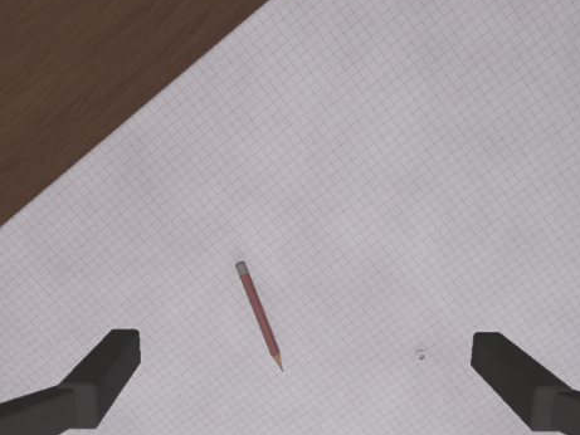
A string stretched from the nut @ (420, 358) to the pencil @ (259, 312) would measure 161 mm.
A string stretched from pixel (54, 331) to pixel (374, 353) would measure 311 mm.
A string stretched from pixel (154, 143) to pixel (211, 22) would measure 844 mm.
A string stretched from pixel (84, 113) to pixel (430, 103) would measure 1031 mm.
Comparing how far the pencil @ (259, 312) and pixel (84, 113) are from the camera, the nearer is the pencil @ (259, 312).
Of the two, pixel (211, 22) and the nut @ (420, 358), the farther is pixel (211, 22).
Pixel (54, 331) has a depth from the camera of 382 mm.
